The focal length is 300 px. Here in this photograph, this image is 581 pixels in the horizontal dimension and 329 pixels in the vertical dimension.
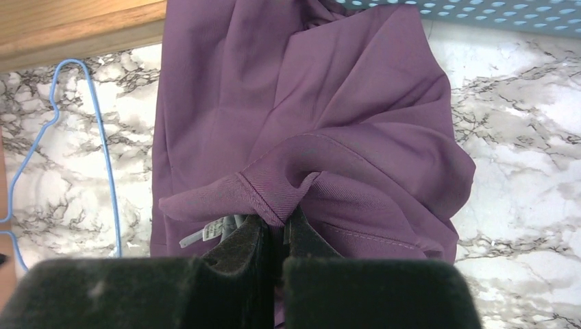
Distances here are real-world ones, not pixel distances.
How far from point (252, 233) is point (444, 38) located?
0.901ft

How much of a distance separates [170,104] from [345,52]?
0.156 metres

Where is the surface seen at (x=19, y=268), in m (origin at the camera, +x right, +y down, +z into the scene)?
(-0.377, 0.141, 0.406)

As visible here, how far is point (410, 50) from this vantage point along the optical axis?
0.240 m

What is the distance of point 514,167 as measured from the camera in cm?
27.4

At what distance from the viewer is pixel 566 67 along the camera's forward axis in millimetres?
258

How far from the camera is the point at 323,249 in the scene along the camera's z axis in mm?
82

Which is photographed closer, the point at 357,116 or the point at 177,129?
the point at 357,116

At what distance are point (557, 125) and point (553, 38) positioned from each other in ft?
0.252

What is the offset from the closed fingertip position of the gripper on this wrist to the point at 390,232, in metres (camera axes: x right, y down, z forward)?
(0.062, 0.019, 0.020)

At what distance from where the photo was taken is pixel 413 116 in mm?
227

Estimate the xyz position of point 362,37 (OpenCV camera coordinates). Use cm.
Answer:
(5.9, -10.9, 25.1)

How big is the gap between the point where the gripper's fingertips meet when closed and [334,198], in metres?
0.029

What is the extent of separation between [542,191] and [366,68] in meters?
0.204

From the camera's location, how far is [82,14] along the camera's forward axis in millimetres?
339

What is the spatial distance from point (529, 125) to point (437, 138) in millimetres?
126

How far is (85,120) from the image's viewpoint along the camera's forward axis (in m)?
0.360

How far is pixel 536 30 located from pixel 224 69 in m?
0.267

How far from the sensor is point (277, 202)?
117 mm

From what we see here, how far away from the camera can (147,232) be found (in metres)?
0.359

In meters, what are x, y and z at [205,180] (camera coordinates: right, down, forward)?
(-0.075, 0.012, 0.257)

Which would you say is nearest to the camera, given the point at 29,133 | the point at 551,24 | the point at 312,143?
the point at 312,143

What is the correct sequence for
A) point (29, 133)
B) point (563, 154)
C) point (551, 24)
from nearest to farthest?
1. point (551, 24)
2. point (563, 154)
3. point (29, 133)

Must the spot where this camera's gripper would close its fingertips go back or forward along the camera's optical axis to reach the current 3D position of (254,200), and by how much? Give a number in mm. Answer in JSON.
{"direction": "back", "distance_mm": 33}

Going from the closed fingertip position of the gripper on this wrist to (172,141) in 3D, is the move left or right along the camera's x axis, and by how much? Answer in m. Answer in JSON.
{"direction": "left", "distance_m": 0.101}

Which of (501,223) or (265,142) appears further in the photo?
(501,223)

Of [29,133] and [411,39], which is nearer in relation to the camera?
[411,39]
